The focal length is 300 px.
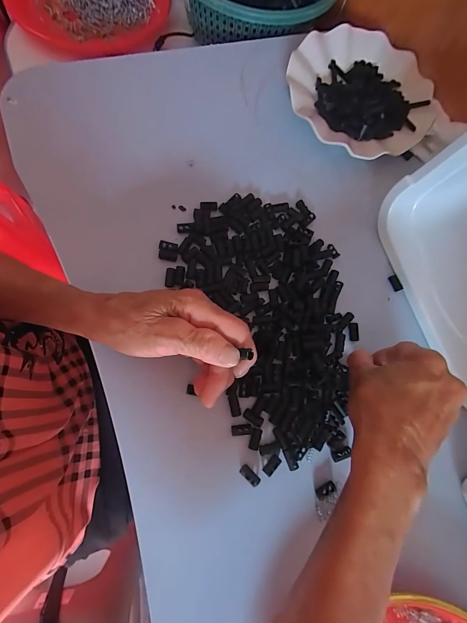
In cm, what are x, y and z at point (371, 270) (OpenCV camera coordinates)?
(14.9, -4.5, 33.1)

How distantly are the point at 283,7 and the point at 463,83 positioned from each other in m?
0.281

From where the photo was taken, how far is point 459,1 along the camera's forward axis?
354mm

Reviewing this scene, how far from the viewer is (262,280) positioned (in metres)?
0.307

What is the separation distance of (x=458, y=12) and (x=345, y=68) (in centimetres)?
14.0

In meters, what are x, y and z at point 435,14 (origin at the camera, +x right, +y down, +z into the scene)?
(0.250, -0.368, 0.370)

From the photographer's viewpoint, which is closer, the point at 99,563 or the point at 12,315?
the point at 12,315

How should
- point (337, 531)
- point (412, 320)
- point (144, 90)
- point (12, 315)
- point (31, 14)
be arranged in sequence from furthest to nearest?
point (31, 14)
point (144, 90)
point (412, 320)
point (12, 315)
point (337, 531)

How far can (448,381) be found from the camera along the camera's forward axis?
0.225 m

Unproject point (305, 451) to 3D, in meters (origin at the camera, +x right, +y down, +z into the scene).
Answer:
(0.065, 0.127, 0.281)

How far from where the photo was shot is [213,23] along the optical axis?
39.6 cm

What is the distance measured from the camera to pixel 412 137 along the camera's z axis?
0.354m

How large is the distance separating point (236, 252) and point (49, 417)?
0.836 feet

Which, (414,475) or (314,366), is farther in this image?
(314,366)

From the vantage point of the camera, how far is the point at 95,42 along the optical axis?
0.431 m

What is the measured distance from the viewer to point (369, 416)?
0.209 meters

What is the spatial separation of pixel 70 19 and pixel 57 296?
19.25 inches

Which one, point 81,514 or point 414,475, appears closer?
point 414,475

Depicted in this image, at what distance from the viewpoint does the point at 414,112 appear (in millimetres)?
366

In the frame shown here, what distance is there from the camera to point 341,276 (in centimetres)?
32.4

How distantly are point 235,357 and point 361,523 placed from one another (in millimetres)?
121

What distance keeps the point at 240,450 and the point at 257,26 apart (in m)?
0.496

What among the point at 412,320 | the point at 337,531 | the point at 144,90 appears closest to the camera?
the point at 337,531
